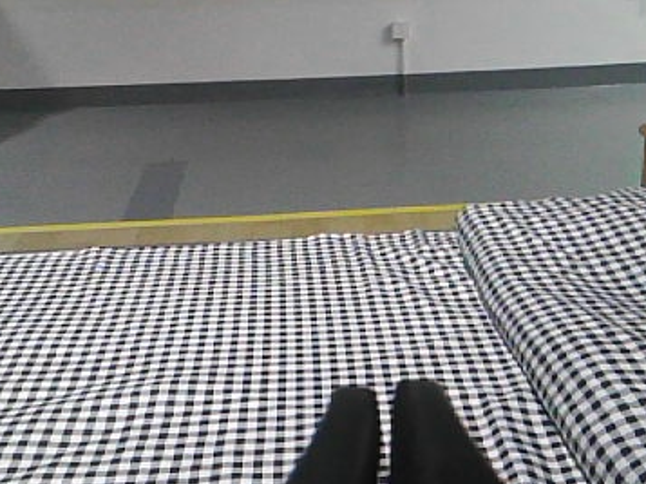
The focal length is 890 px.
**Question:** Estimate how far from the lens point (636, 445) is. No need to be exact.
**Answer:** Approximately 79 centimeters.

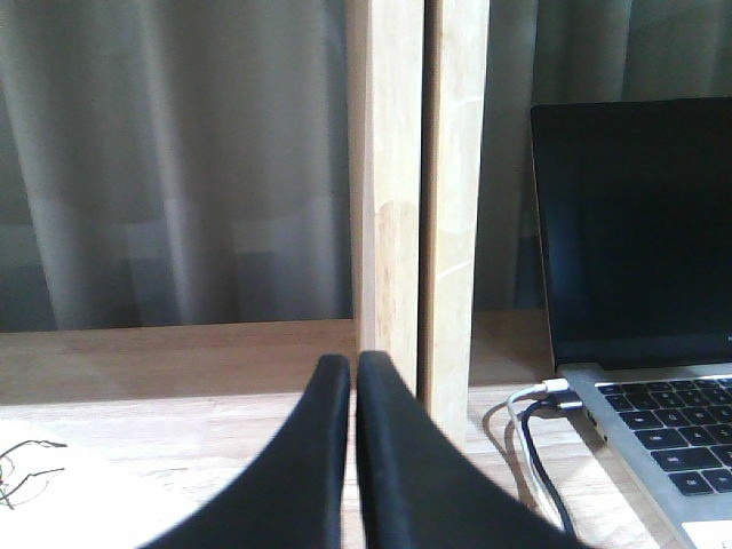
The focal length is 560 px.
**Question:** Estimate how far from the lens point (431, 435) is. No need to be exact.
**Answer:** Approximately 8 centimeters.

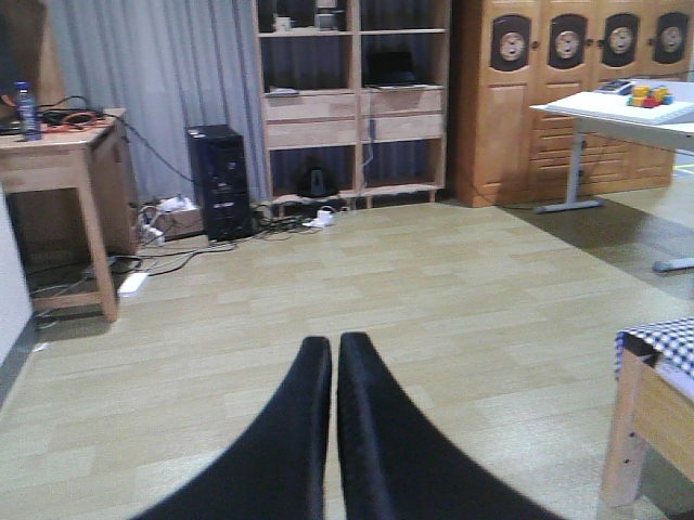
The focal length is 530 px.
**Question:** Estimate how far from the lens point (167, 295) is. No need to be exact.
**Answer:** Approximately 238 centimeters.

